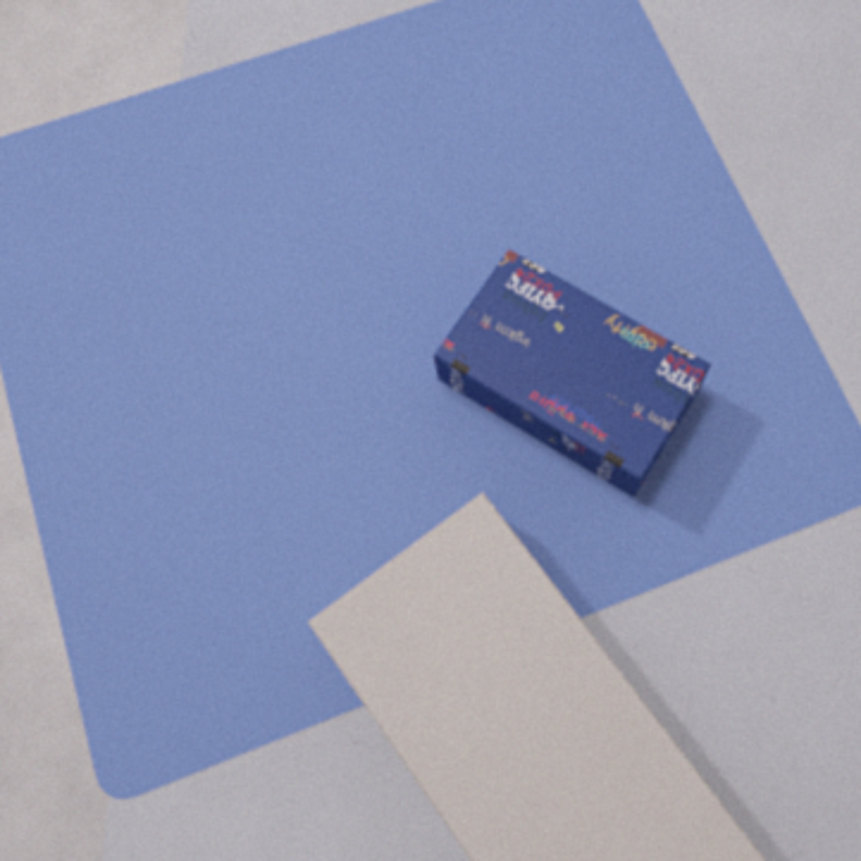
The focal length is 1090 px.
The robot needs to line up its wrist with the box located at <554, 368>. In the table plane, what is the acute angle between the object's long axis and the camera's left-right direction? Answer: 34°
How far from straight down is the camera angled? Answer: 18°
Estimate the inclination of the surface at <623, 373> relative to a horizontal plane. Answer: 0°
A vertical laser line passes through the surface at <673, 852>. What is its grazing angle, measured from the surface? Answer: 90°
